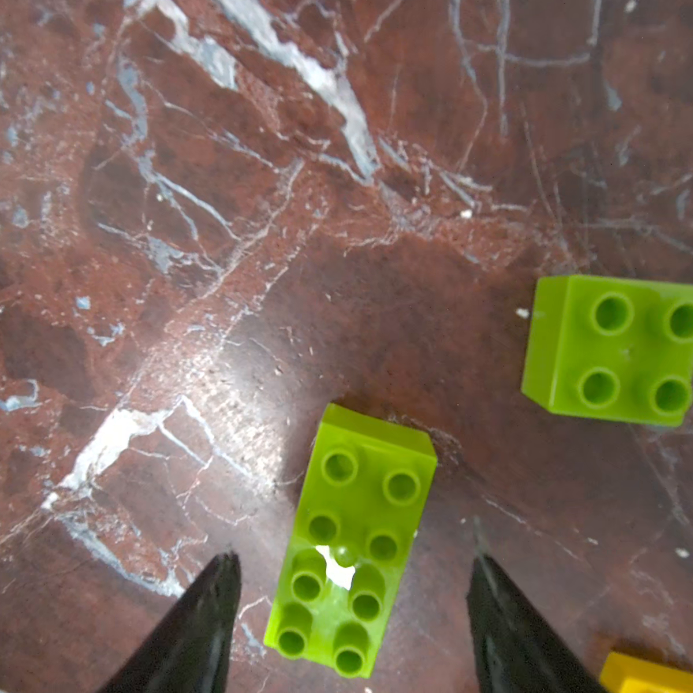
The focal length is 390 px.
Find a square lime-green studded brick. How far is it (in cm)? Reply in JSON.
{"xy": [611, 350], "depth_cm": 9.3}
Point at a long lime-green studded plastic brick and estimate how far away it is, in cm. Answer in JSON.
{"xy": [350, 552], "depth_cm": 10.4}
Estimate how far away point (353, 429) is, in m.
0.102
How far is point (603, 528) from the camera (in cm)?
11.9
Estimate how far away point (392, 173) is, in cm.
10.9
